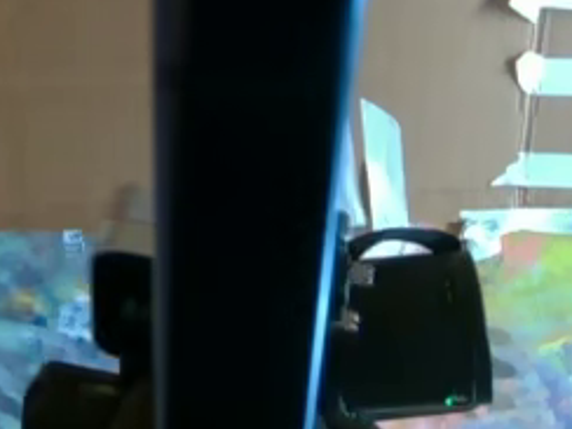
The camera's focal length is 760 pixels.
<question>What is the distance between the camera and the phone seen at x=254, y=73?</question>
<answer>That's 2 inches.</answer>
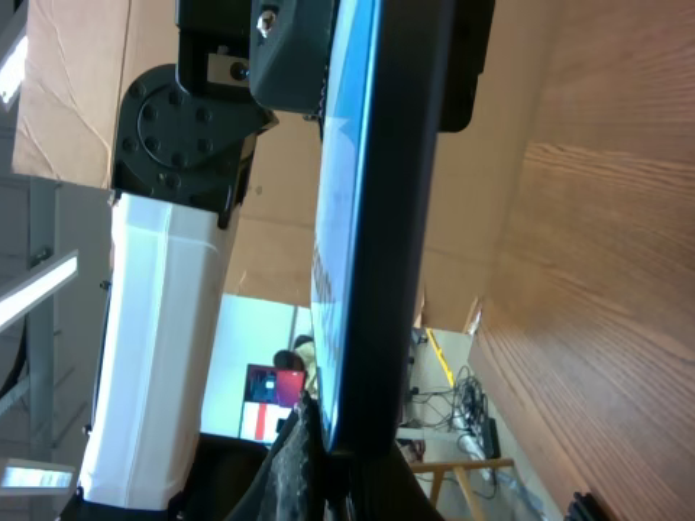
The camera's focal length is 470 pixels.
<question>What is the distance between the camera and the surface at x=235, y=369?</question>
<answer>That's 144 inches.</answer>
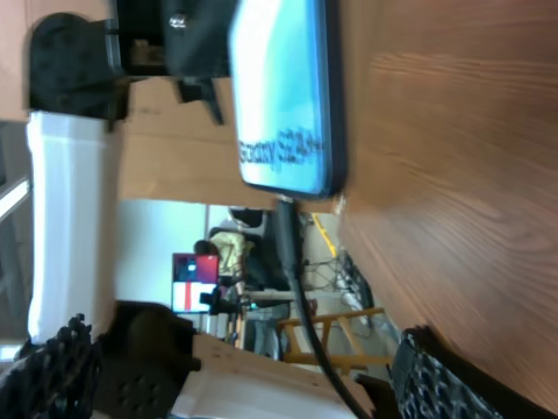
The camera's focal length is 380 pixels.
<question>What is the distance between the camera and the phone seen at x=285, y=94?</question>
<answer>That's 4 inches.</answer>
